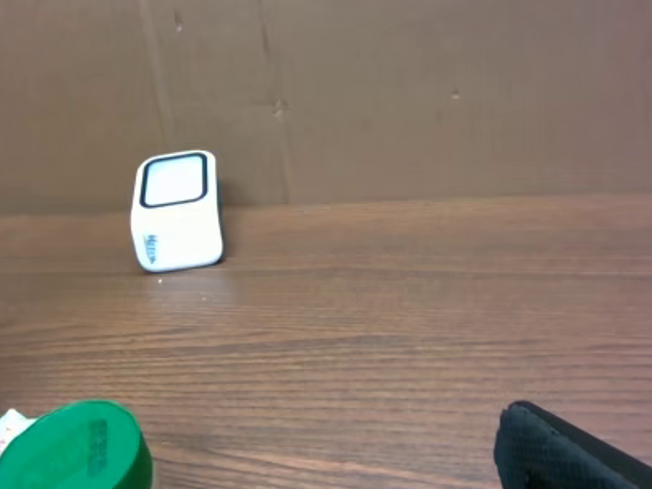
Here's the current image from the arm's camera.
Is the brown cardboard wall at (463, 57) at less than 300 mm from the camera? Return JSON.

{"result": false}

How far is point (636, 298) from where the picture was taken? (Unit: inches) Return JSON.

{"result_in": 16.9}

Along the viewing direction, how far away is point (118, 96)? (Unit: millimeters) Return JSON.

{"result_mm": 624}

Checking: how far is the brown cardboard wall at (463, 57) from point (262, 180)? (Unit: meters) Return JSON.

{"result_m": 0.263}

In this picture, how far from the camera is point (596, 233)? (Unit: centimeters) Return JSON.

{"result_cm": 52.2}

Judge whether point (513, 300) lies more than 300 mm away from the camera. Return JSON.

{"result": true}

